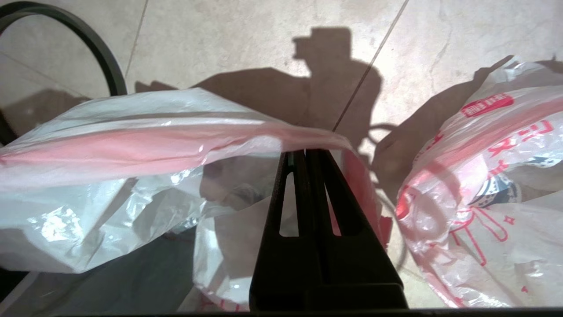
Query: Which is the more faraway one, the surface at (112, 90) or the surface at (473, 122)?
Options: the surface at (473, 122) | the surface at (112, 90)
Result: the surface at (112, 90)
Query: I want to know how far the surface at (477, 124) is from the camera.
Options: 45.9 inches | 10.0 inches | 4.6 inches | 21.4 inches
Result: 10.0 inches
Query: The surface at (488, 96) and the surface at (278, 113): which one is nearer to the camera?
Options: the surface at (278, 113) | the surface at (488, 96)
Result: the surface at (488, 96)
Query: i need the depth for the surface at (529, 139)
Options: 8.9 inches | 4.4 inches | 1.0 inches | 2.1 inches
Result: 8.9 inches
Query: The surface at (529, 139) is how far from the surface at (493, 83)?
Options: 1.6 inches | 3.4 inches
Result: 3.4 inches
